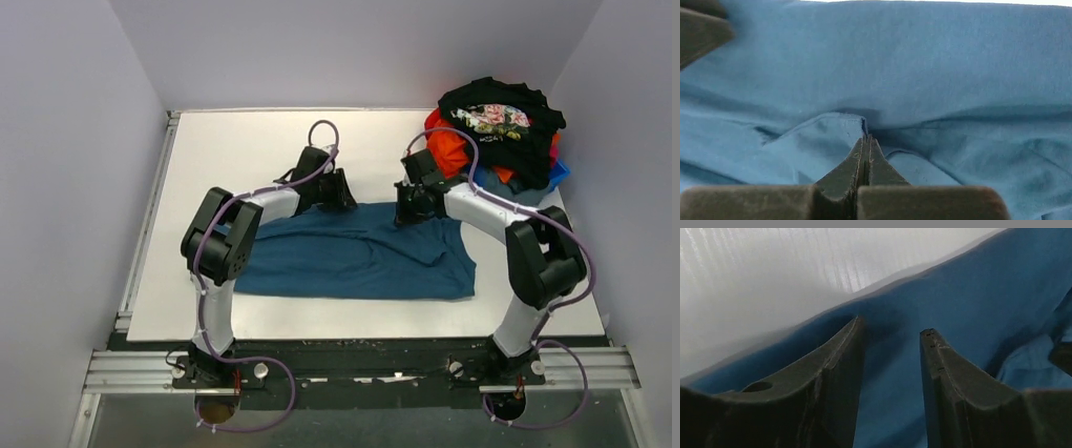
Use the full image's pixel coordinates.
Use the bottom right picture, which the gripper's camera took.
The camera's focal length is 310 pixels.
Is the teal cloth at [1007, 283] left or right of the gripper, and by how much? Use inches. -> About 2.9 inches right.
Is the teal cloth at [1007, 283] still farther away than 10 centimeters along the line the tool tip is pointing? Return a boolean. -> False
